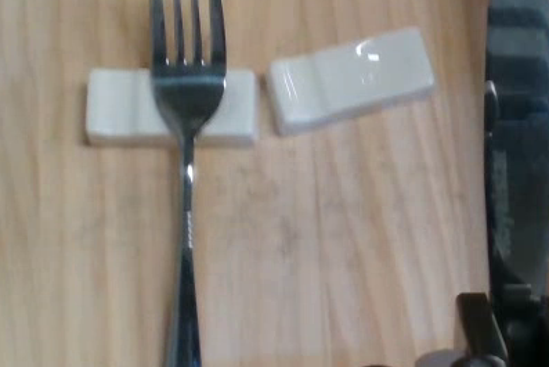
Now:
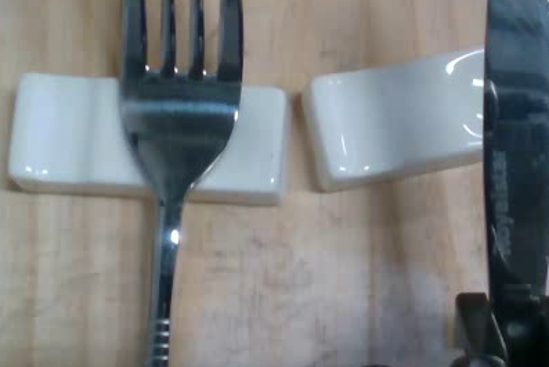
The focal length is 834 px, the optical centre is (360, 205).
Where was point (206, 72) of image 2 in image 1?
[203, 62]
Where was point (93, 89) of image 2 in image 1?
[134, 76]
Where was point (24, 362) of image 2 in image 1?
[100, 253]
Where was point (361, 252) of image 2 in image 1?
[310, 173]
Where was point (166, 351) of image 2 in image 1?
[190, 236]
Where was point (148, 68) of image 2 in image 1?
[168, 61]
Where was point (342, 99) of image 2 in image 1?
[290, 74]
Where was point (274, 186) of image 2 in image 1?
[251, 132]
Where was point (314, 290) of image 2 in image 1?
[281, 198]
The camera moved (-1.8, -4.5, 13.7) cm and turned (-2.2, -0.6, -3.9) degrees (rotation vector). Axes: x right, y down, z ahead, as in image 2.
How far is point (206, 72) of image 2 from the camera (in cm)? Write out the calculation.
In image 1: (203, 62)
Lens distortion: small
Corrected for the turn = (203, 62) rotated by (2.2, 0.6, 3.9) degrees = (222, 19)
Disparity in y = 19 − 72 = -53 px
Pixels from centre = 19 − 205 = -186 px
Depth = (focal length × move down − pixels from centre × move ahead) ÷ disparity = (834 × (-4.5) − (-186) × 13.7) ÷ (-53) = (-3753 − (-2548.2)) ÷ (-53) = -1204.8 ÷ (-53) = 22.7 cm
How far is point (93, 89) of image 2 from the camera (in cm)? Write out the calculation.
In image 1: (134, 76)
Lens distortion: small
Corrected for the turn = (134, 76) rotated by (2.2, 0.6, 3.9) degrees = (152, 29)
Disparity in y = 29 − 89 = -60 px
Pixels from centre = 29 − 205 = -176 px
Depth = (focal length × move down − pixels from centre × move ahead) ÷ disparity = (834 × (-4.5) − (-176) × 13.7) ÷ (-60) = (-3753 − (-2411.2)) ÷ (-60) = -1341.8 ÷ (-60) = 22.4 cm
